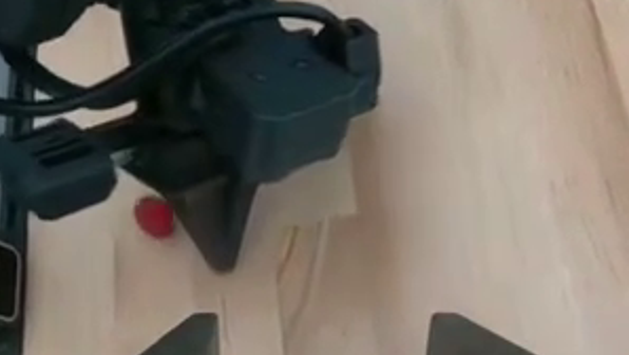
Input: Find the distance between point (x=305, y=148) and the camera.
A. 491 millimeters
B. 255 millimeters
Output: B
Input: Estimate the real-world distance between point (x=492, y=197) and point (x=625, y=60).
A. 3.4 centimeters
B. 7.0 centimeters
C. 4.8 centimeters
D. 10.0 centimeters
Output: D
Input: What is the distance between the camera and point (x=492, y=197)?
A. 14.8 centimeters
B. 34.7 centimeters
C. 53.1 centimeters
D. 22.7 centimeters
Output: B
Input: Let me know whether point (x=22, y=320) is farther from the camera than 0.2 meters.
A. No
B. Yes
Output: B
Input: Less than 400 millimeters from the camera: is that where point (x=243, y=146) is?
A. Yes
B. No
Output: A
